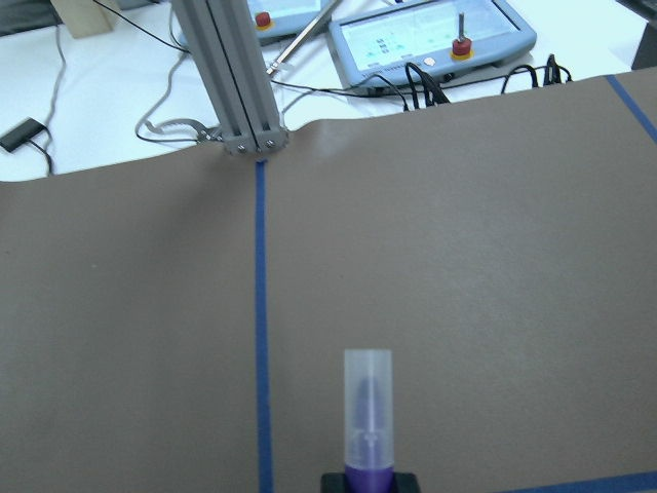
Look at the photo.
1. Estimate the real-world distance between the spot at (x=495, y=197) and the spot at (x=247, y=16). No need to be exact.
Around 28 centimetres, point to point.
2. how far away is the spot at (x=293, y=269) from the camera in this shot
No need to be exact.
It's about 43 centimetres away.
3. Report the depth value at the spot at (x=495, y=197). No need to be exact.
Around 45 centimetres.
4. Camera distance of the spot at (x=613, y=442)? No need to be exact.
Roughly 30 centimetres from the viewpoint.
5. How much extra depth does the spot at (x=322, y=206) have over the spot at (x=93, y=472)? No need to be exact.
About 13 centimetres.
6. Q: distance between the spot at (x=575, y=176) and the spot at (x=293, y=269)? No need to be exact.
My estimate is 28 centimetres.
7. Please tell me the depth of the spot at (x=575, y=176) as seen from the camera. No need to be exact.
Depth: 45 centimetres.
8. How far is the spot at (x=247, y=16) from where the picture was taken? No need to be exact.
It's about 43 centimetres away.
